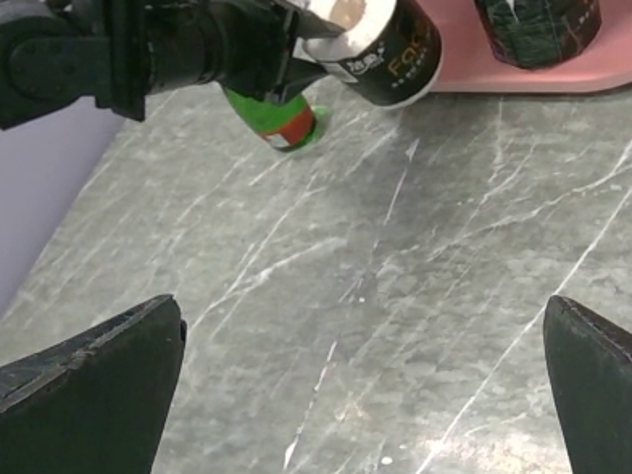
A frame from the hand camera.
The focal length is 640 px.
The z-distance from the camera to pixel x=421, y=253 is 21.6in.
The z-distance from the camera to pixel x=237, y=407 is 22.3in.
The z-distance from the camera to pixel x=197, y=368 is 24.3in.
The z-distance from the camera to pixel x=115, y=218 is 32.5in.
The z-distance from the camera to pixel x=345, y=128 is 27.0in.
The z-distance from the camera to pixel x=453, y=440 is 17.6in.
